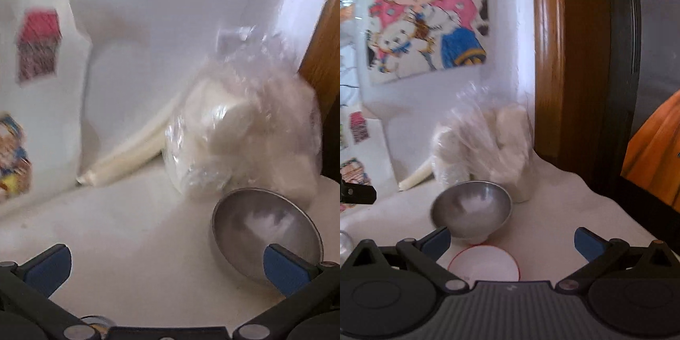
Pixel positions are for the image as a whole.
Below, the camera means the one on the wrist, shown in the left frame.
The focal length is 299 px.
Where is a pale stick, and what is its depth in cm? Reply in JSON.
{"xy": [124, 155], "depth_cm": 34.2}
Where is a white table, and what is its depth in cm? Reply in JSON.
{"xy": [124, 239], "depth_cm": 30.1}
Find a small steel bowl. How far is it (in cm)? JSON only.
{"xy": [266, 233], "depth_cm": 31.0}
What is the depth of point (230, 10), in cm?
33.1
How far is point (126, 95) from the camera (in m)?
0.31
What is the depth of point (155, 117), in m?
0.36
